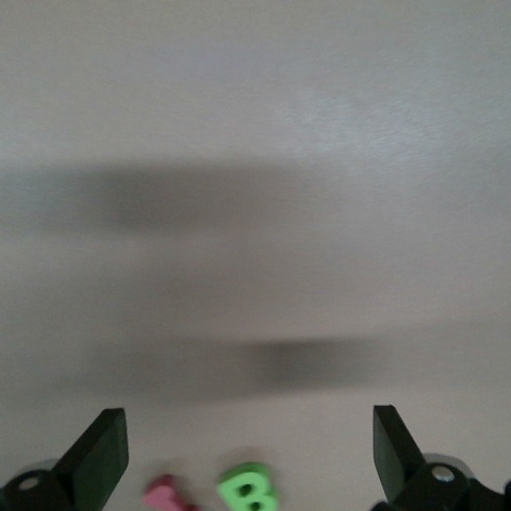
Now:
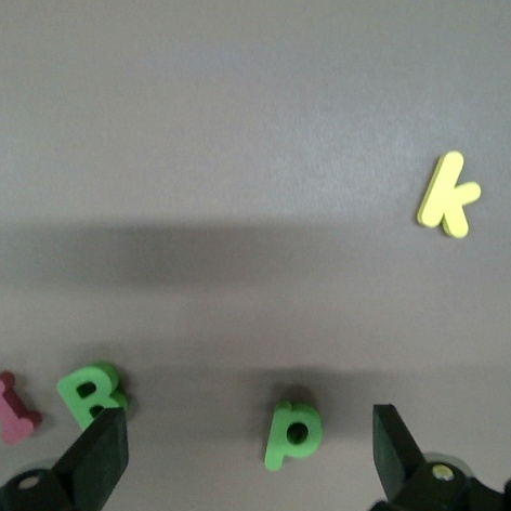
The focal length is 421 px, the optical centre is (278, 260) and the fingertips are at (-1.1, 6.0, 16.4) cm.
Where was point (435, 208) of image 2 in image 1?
out of view
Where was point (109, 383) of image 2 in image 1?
[265, 484]
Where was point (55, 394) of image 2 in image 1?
[213, 491]
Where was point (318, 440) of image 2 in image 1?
out of view
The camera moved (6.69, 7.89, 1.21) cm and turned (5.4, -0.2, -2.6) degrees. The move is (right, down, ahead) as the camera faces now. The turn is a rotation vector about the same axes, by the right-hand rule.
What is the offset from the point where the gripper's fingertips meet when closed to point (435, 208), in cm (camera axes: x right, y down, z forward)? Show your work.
Same point in image 1: out of view, so can't triangulate
Estimated depth: about 18.2 cm
Right of the camera = (x - centre x) * depth / focal length = (435 - 278) * 18.2 / 421 = 6.8 cm
Down from the camera = (y - centre y) * depth / focal length = (208 - 260) * 18.2 / 421 = -2.2 cm
From the fingertips = (right, down, depth) - fingertips = (6.8, -2.2, 18.2) - (-1.1, 6.0, 16.4) = (7.9, -8.2, 1.8) cm
Is that point where the fingertips would close? no
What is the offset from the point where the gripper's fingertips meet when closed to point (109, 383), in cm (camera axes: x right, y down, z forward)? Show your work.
Same point in image 1: (265, 484)
Lens distortion: small
Corrected for the turn = (265, 484) rotated by (-5.4, 0.2, 2.6) degrees = (254, 537)
Parallax in y = 537 - 383 = 154 px
Pixels from centre = 537 - 260 = 277 px
Depth = (focal length * move down - pixels from centre * move ahead) / parallax = (421 * 7.89 - 277 * 1.21) / 154 = (3321.69 - 335.17) / 154 = 2986.52 / 154 = 19.4 cm
Right of the camera = (x - centre x) * depth / focal length = (109 - 278) * 19.4 / 421 = -7.8 cm
Down from the camera = (y - centre y) * depth / focal length = (383 - 260) * 19.4 / 421 = 5.7 cm
From the fingertips = (right, down, depth) - fingertips = (-7.8, 5.7, 19.4) - (-1.1, 6.0, 16.4) = (-6.7, -0.3, 3.0) cm
Is that point where the fingertips would close? no
